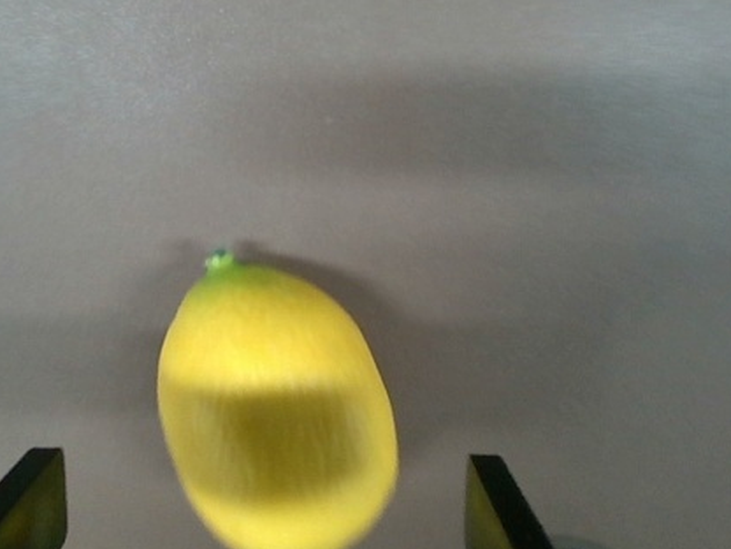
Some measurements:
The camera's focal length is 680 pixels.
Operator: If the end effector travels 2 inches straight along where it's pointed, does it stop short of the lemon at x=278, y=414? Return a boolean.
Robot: False
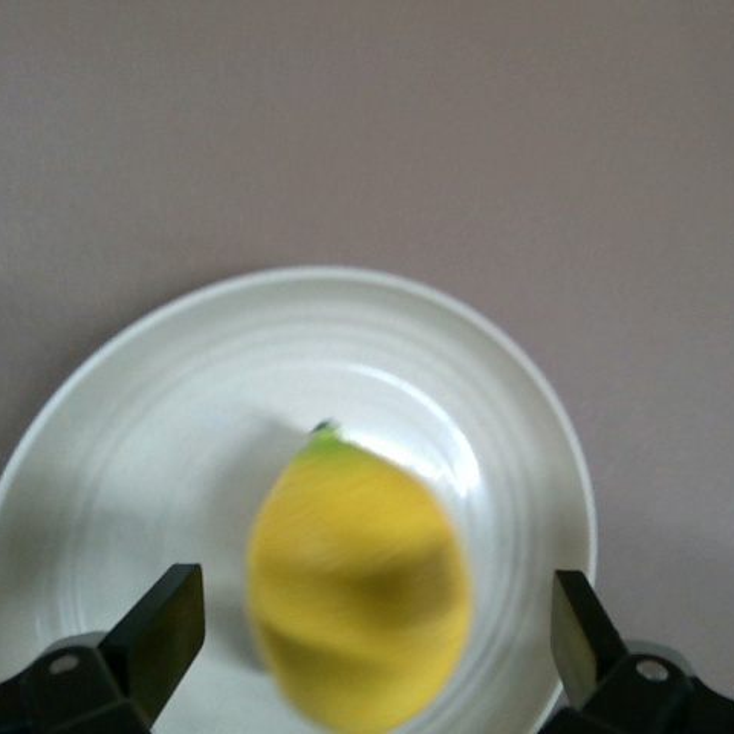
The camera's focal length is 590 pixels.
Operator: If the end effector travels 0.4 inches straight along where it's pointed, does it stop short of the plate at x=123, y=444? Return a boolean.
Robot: True
